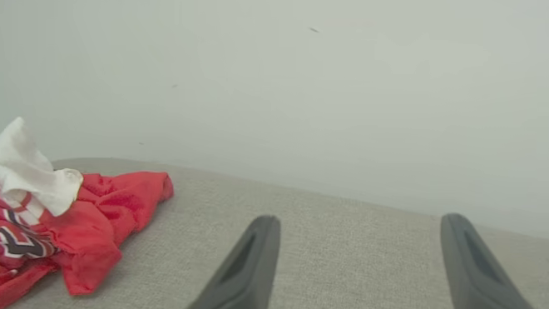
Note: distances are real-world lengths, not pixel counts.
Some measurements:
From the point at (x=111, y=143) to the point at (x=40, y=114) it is 13 centimetres.
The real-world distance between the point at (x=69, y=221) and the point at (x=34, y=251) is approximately 3 centimetres.
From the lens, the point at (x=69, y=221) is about 32 centimetres away.
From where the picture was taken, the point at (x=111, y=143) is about 78 centimetres away.
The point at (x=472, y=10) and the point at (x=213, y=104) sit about 41 centimetres from each other.
